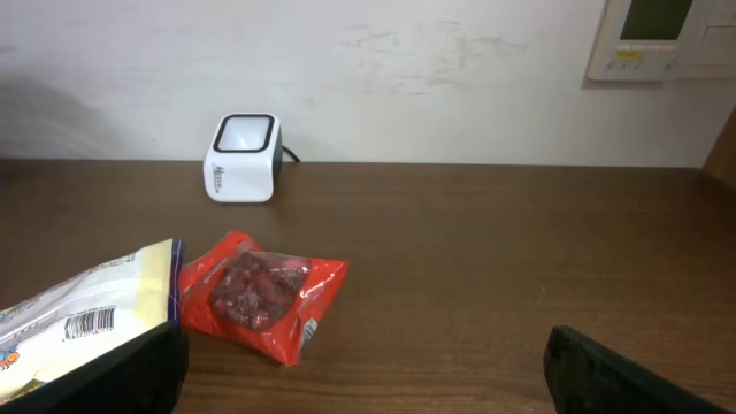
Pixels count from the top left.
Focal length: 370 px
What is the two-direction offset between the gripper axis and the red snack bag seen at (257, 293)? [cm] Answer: left: 8.6 cm / down: 11.3 cm
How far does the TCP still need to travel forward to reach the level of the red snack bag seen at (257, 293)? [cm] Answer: 16.5 cm
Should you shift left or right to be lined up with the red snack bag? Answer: left
